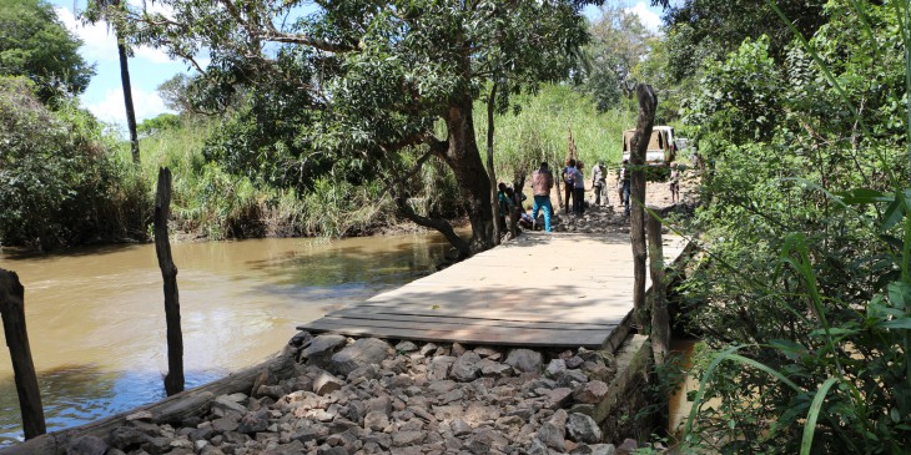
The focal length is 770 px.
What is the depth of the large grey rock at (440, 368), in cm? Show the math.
Opposite edges: (428, 379), (456, 358)
True size ≈ 25.1 cm
Apparent size = √((456 - 428)² + (379 - 358)²) = 35 px
Distance = focal length × true size / apparent size = 770 × 25.1 / 35 = 552.2 cm
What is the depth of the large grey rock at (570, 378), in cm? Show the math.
Opposite edges: (557, 381), (586, 375)
True size ≈ 19.6 cm
Apparent size = √((586 - 557)² + (381 - 375)²) = 30 px
Distance = focal length × true size / apparent size = 770 × 19.6 / 30 = 503.1 cm
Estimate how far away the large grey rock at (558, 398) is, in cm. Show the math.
Opposite edges: (545, 398), (572, 398)
True size ≈ 16.4 cm
Apparent size = 572 - 545 = 27 px
Distance = focal length × true size / apparent size = 770 × 16.4 / 27 = 467.7 cm
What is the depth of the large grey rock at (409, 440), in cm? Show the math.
Opposite edges: (392, 438), (425, 436)
True size ≈ 19.1 cm
Apparent size = √((425 - 392)² + (438 - 436)²) = 33 px
Distance = focal length × true size / apparent size = 770 × 19.1 / 33 = 445.7 cm
